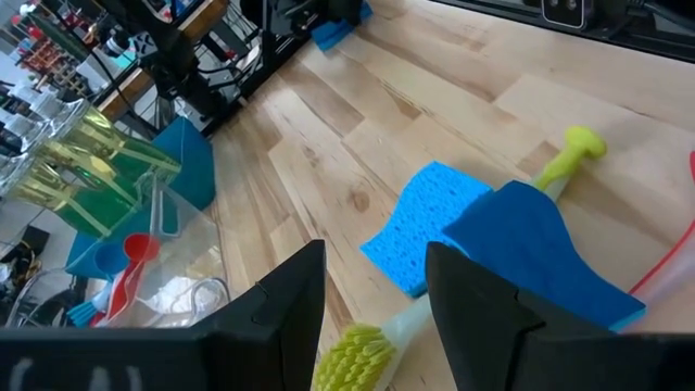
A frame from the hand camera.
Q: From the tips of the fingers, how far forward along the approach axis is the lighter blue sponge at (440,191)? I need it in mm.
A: about 182 millimeters
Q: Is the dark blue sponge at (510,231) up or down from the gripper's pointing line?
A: down
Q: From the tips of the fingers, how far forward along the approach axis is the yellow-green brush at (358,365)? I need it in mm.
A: about 70 millimeters
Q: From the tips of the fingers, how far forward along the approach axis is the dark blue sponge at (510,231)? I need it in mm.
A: about 107 millimeters
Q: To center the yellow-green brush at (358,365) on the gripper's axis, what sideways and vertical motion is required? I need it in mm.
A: 5 millimeters to the left and 113 millimeters down
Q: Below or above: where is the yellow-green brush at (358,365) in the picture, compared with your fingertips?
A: below
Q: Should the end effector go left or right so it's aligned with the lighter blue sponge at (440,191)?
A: right
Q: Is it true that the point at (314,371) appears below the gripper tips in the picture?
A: yes
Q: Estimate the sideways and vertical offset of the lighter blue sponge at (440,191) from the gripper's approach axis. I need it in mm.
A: 64 millimeters to the right and 39 millimeters down
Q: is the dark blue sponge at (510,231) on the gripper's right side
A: yes
